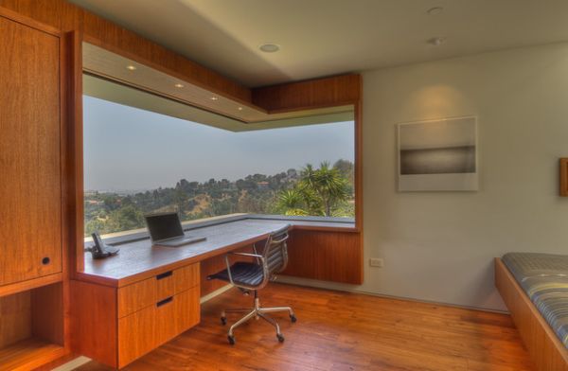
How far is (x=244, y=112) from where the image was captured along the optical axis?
3693 millimetres

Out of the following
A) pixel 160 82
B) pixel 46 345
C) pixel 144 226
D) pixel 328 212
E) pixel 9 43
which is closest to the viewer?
pixel 9 43

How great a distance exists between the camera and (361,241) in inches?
135

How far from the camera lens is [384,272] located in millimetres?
3410

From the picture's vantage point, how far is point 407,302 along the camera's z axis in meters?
3.25

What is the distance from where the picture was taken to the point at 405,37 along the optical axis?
2615 mm

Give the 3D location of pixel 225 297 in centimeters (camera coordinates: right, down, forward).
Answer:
(-65, 125, 343)

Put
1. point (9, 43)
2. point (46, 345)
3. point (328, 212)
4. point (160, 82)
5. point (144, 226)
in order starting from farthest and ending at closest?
point (328, 212), point (144, 226), point (160, 82), point (46, 345), point (9, 43)

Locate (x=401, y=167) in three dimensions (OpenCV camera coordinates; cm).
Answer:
(126, -19, 328)

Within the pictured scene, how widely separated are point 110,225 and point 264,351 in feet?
5.66

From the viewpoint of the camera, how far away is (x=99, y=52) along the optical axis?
2006 millimetres

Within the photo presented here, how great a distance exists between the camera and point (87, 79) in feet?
7.65

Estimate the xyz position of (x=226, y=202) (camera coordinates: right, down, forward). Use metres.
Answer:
(-0.81, 0.24, 4.36)

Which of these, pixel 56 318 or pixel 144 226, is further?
pixel 144 226

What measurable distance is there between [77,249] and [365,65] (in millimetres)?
3026

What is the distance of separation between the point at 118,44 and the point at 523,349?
3753 millimetres

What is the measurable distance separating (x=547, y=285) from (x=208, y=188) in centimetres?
343

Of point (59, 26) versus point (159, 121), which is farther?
point (159, 121)

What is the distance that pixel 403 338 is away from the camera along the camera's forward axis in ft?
8.23

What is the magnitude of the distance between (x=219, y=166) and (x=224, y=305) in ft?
6.05

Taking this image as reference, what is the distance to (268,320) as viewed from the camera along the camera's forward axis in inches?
106

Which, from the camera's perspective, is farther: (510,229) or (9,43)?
(510,229)

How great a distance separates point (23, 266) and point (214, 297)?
6.75 feet
